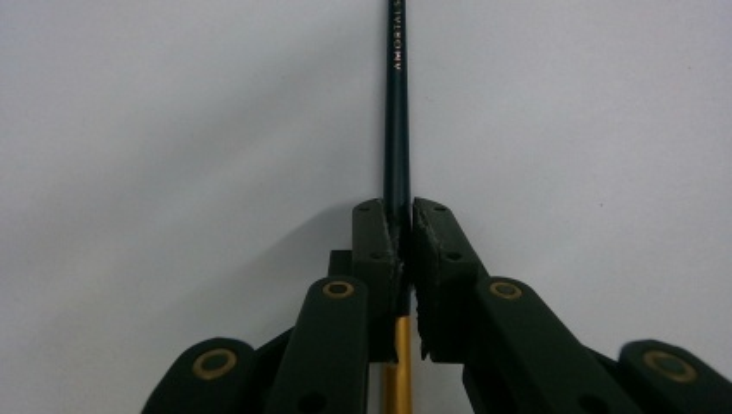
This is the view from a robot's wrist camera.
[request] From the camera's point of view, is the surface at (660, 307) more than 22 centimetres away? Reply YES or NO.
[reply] NO
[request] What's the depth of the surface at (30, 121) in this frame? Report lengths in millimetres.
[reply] 123 millimetres
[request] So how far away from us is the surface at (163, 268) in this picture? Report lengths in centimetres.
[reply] 11.5 centimetres
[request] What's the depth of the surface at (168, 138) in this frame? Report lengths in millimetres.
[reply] 121 millimetres
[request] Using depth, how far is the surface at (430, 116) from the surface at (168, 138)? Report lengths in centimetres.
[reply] 8.5 centimetres
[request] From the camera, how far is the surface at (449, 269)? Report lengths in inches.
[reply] 2.9 inches
